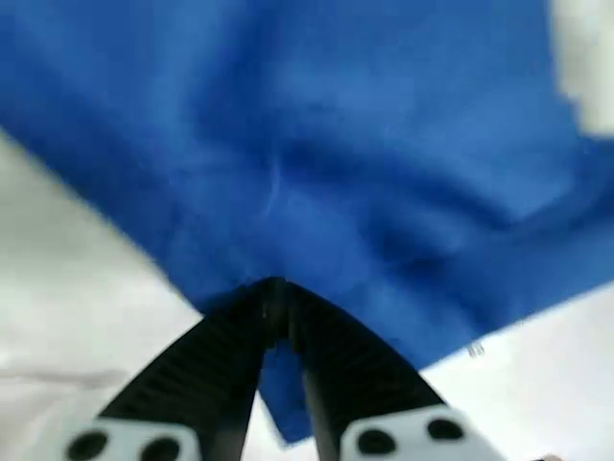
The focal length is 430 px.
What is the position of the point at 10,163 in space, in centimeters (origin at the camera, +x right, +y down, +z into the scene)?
(-7.4, -1.7, 10.9)

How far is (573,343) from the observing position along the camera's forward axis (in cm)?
17.1

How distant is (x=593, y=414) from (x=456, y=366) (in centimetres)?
8.8

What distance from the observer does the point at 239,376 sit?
9.2 centimetres

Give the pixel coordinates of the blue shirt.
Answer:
(365, 144)

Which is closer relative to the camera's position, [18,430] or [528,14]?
[528,14]

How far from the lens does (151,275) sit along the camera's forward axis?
0.130 metres

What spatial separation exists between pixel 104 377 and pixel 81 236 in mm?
58

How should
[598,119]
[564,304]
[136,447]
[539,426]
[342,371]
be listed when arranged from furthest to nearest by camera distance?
[539,426] > [564,304] > [598,119] > [342,371] > [136,447]

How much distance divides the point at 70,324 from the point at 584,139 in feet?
0.539

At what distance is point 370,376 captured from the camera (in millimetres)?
92

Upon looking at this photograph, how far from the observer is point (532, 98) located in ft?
0.384

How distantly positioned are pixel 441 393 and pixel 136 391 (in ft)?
0.442

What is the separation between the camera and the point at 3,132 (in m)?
0.104

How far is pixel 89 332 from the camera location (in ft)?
0.458

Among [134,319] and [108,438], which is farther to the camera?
[134,319]

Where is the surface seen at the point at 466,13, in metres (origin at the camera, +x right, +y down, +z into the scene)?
(0.038, -0.051, 0.104)

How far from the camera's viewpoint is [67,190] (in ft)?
0.372
